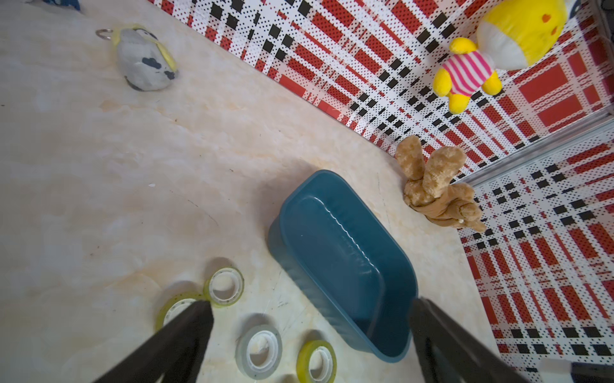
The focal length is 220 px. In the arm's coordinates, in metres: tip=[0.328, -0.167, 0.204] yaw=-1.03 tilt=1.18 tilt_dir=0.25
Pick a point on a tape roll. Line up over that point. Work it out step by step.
Tape roll: pixel (259, 347)
Where the gripper would land: (205, 335)
Gap right in the image ~ 0.062 m
Gap up in the image ~ -0.009 m
Image right, in the arm's axes = (cos(yaw), sin(yaw)) = (cos(-1.03), sin(-1.03)) = (0.515, -0.857)
Image up, in the arm's axes = (-sin(yaw), cos(yaw)) = (0.857, 0.515)
Move = gap right * image right + gap up * image up = 0.062 * (0.515, -0.857) + (-0.009) * (0.857, 0.515) = (0.024, -0.058) m
Target = tip + move = (0.328, -0.167) + (0.024, -0.058) = (0.352, -0.225) m
Distance to move = sqrt(0.024**2 + (-0.058)**2) = 0.063 m
Already lined up (within 0.02 m)? 0.063 >= 0.02, so no
